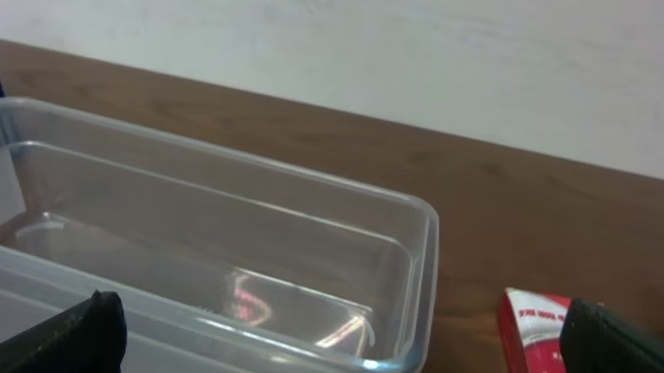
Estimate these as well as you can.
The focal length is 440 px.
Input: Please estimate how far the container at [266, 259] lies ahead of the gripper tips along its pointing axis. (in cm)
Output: 21.1 centimeters
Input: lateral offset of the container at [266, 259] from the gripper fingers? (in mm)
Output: Left: 60 millimeters
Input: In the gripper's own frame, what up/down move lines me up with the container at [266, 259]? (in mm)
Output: Down: 134 millimeters
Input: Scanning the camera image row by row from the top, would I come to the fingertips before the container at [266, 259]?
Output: No
